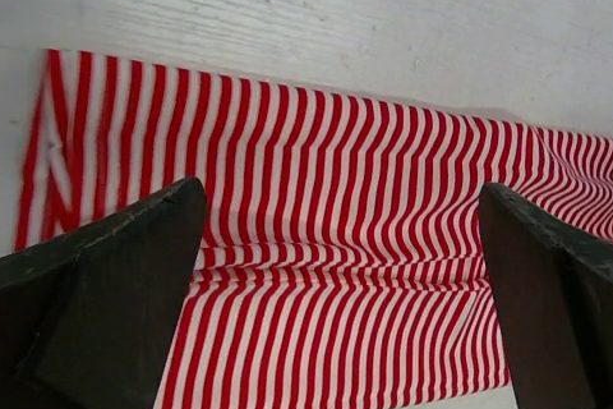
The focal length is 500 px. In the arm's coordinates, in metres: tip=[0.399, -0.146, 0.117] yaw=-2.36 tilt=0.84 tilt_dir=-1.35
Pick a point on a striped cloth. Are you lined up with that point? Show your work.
Striped cloth: pixel (339, 300)
Going straight down, the gripper lands at: (234, 134)
Error right in the picture ~ 0.055 m
Error up in the picture ~ -0.102 m
Picture right, in the arm's axes = (cos(yaw), sin(yaw)) = (cos(-2.36), sin(-2.36)) = (-0.710, -0.704)
Picture up, in the arm's axes = (-sin(yaw), cos(yaw)) = (0.704, -0.710)
Move = error right * picture right + error up * picture up = 0.055 * (-0.710, -0.704) + (-0.102) * (0.704, -0.710) = (-0.111, 0.034) m
Target = tip + move = (0.399, -0.146) + (-0.111, 0.034) = (0.288, -0.112) m
Distance to move = sqrt((-0.111)**2 + 0.034**2) = 0.116 m
Lined up (within 0.02 m)? 0.116 >= 0.02, so no
